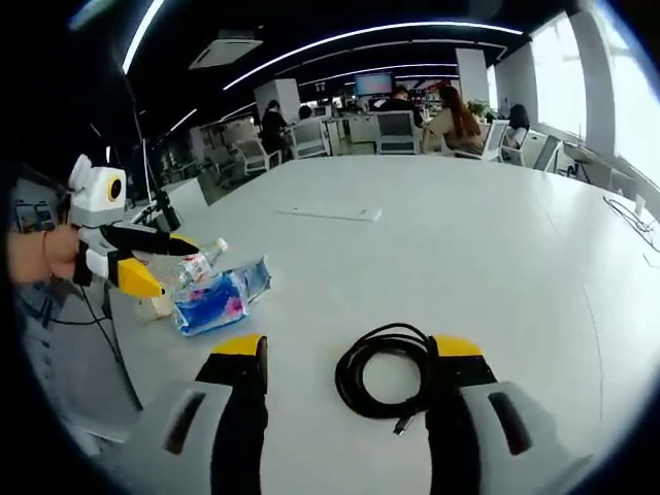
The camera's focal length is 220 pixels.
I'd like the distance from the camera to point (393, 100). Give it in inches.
84.5 in.
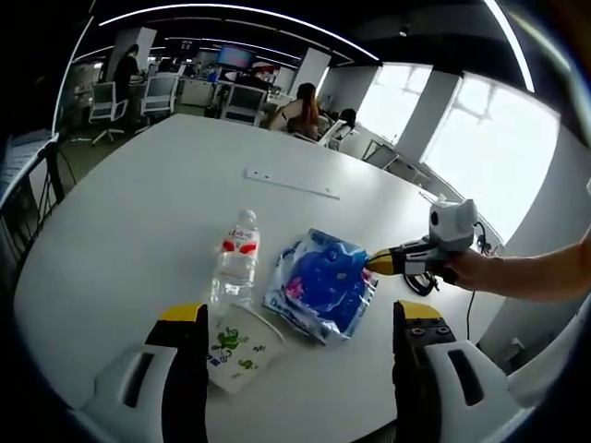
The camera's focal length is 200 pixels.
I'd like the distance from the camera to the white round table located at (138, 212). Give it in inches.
10.4 in.
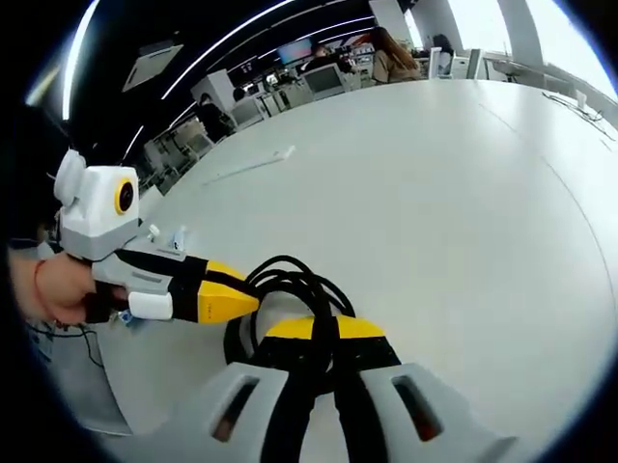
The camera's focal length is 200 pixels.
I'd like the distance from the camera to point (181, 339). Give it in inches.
6.3 in.
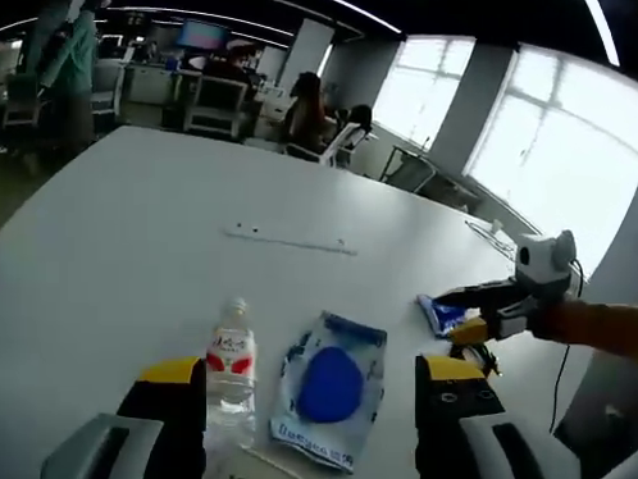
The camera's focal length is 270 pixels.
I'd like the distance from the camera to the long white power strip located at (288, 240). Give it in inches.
21.2 in.
